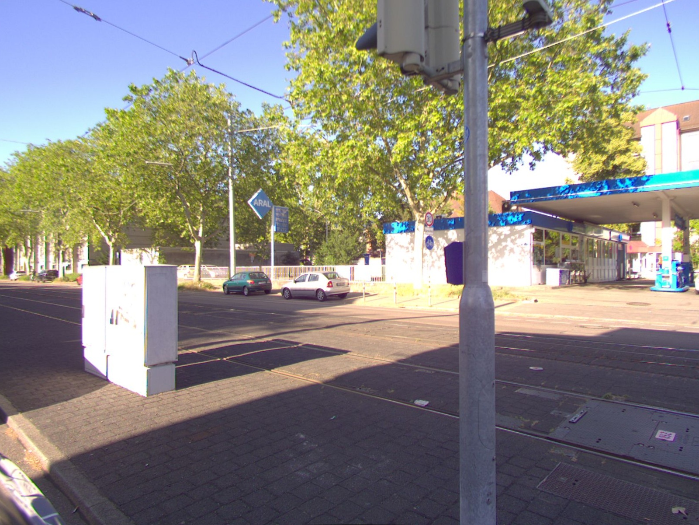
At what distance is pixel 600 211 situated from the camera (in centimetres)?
2611

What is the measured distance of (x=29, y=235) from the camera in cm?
6497

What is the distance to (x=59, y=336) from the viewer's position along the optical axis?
30.7 ft

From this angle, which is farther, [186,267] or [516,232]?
[186,267]

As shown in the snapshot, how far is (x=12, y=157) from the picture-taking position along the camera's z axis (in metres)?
61.7

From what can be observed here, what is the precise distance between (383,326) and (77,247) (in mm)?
56244

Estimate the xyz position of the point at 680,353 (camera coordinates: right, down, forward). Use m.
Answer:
(5.16, 1.37, 6.66)

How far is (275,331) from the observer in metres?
9.50

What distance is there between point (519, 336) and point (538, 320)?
14.4 feet

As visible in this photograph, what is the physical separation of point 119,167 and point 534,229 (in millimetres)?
25730

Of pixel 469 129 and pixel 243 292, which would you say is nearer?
pixel 469 129

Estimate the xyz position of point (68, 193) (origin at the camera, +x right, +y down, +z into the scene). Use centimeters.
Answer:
(-2885, -690, 4552)

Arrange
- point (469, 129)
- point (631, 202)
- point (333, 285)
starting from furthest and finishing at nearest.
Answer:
point (631, 202)
point (333, 285)
point (469, 129)

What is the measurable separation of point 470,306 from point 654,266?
132 ft

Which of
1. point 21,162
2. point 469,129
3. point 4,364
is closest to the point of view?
point 469,129

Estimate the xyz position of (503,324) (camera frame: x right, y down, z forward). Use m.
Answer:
(3.90, 1.52, 10.93)

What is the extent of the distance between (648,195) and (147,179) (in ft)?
107

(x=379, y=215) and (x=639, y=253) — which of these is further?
(x=379, y=215)

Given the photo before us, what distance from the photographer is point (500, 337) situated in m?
8.52

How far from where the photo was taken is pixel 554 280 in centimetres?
2323

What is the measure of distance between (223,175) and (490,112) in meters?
37.6

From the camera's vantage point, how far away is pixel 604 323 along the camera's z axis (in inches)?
467

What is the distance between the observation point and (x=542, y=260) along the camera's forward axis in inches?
966
